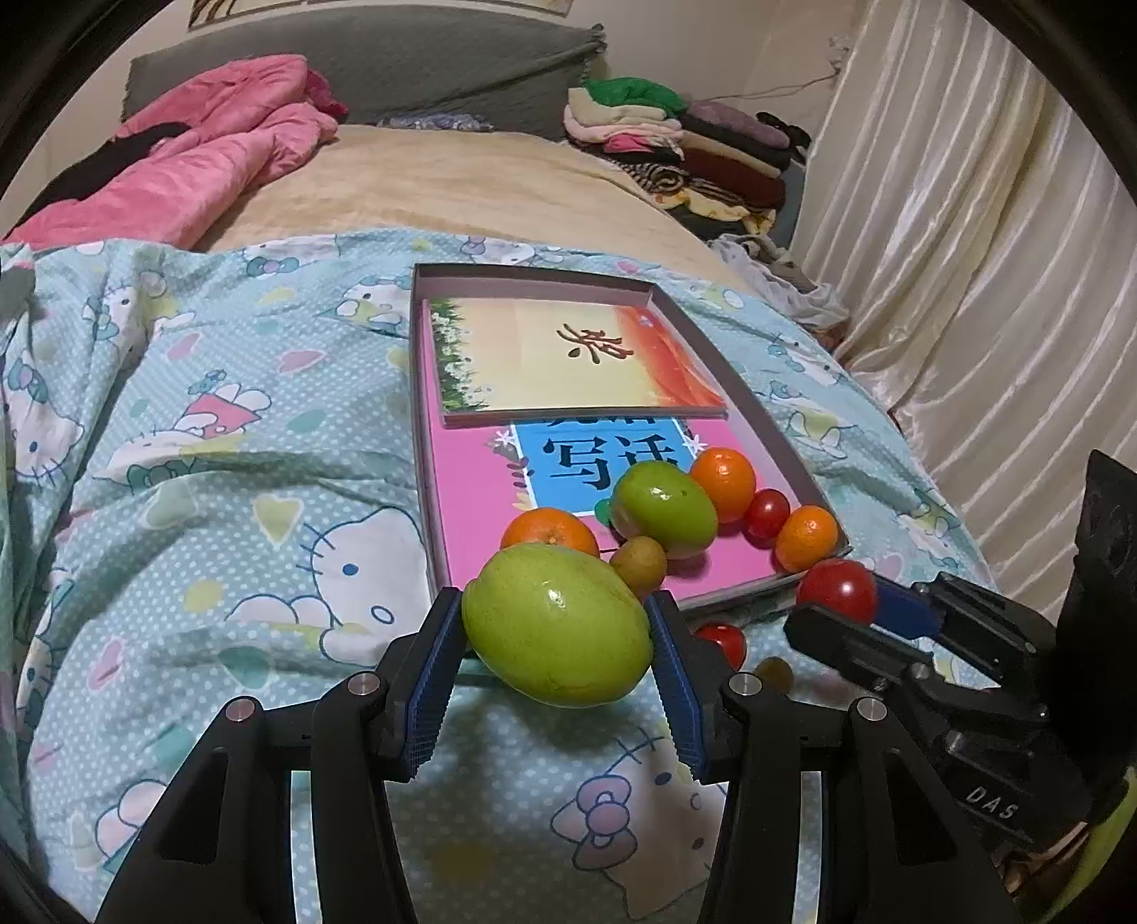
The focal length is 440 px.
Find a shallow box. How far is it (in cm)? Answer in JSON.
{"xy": [768, 420], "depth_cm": 27.8}
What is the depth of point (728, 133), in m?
1.214
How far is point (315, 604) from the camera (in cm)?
16.2
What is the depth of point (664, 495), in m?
0.193
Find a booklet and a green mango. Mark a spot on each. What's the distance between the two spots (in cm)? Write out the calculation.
Booklet: at (569, 367), depth: about 28.8 cm
Green mango: at (558, 624), depth: about 9.5 cm
Gap across the image: about 11.1 cm
Depth gap = 28.8 - 9.5 = 19.3 cm
Total distance = sqrt(gap across the image^2 + depth gap^2) = sqrt(11.1^2 + 19.3^2) = 22.3 cm
